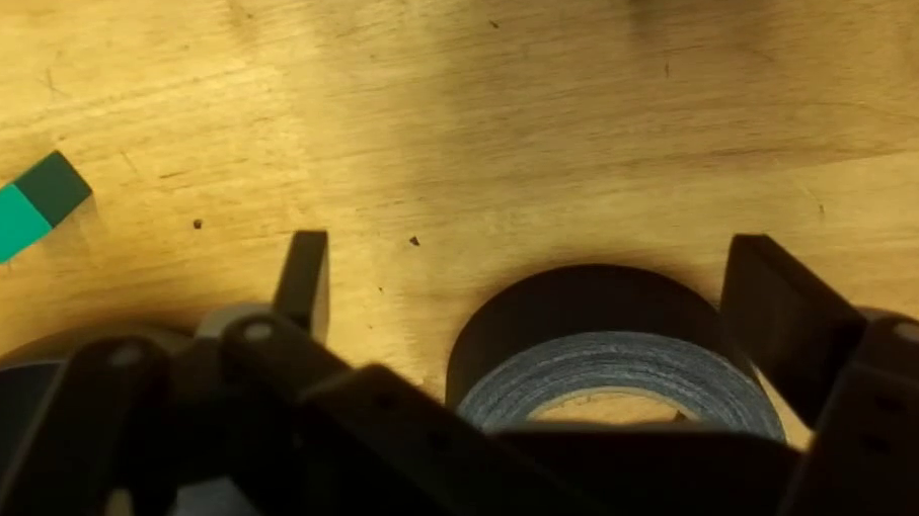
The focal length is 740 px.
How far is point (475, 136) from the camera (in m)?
0.288
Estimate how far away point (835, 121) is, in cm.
27.1
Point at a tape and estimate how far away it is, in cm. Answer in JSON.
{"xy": [593, 327], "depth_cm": 26.5}
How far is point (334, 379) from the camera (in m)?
0.095
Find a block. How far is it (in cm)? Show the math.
Location: (29, 205)
Endpoints: (9, 184), (45, 235)
Span in pixels = √((45 − 9)² + (235 − 184)²) = 62 px
Actual span ≈ 2.3 cm
Distance from the camera = focal length × actual span / span in pixels = 740 × 2.3 / 62 = 27.5 cm
